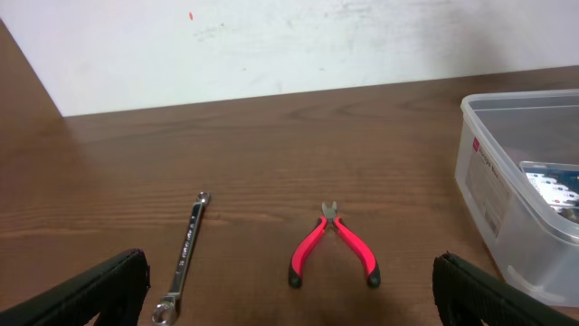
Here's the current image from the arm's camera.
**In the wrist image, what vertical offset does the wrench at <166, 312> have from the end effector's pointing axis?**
0.153 m down.

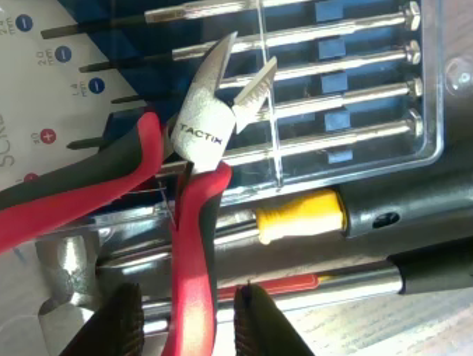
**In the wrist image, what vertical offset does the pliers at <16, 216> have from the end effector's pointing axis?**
0.015 m up.

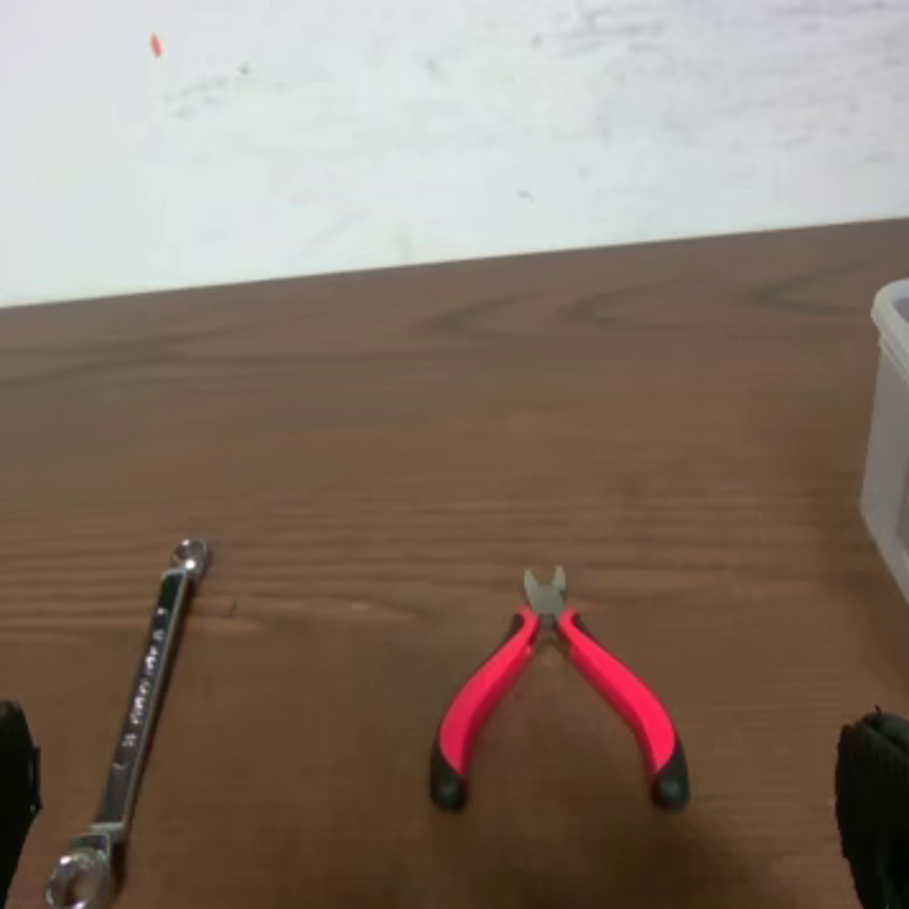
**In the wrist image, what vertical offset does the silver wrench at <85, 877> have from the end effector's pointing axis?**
0.153 m down.

